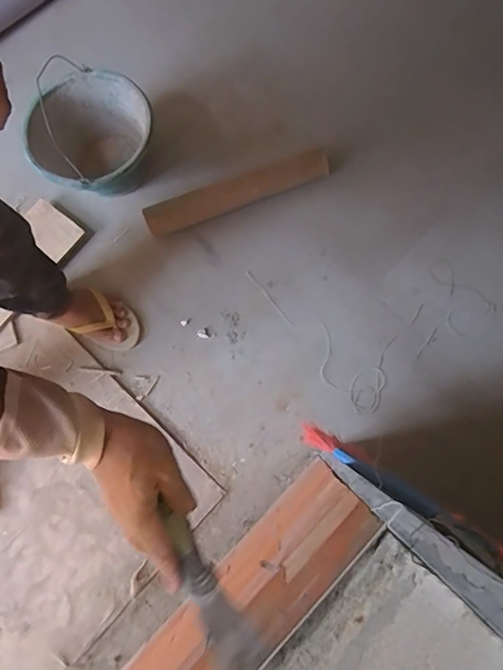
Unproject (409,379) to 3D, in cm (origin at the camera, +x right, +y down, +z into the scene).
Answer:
(33.1, 9.0, 102.5)

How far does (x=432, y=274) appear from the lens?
104.1 centimetres

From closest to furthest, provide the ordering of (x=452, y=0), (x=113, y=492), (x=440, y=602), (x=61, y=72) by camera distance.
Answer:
1. (x=440, y=602)
2. (x=113, y=492)
3. (x=61, y=72)
4. (x=452, y=0)

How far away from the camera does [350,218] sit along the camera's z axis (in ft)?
3.479

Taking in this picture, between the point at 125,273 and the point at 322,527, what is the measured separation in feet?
2.387

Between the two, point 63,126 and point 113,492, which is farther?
point 63,126

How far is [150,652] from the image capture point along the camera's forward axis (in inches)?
33.14

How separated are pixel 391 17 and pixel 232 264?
0.722 meters

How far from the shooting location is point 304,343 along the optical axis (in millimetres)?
1041

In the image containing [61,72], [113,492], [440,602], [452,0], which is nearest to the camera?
[440,602]

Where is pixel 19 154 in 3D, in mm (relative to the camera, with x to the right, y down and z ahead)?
(-545, -424, 1080)

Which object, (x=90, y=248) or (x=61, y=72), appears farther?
(x=90, y=248)

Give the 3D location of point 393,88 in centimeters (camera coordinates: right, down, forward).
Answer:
(36.5, -63.4, 118.4)

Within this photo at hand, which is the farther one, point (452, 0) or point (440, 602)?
point (452, 0)

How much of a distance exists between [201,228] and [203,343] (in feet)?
0.864

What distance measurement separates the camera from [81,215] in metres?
1.081

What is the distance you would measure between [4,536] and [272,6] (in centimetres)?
143.1

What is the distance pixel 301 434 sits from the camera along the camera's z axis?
3.287 feet

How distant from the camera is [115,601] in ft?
3.208

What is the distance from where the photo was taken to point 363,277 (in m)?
1.058

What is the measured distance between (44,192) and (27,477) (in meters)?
0.630

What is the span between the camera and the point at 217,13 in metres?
1.282

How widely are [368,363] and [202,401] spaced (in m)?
0.357
